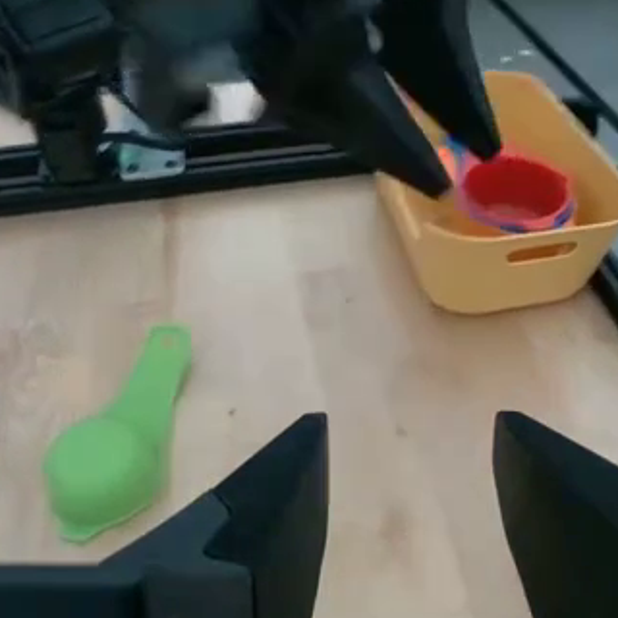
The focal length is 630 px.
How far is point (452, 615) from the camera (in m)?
0.297
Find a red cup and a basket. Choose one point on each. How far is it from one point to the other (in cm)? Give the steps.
Red cup: at (514, 190), depth ≈ 44.0 cm
Basket: at (485, 269), depth ≈ 38.7 cm
Difference in the image plane ≈ 6.9 cm
Depth difference = 44.0 - 38.7 = 5.3 cm
Total distance = √(difference in the image plane² + depth difference²) = √(6.9² + 5.3²) = 8.7 cm
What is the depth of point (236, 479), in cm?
7.8
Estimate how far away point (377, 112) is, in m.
0.233
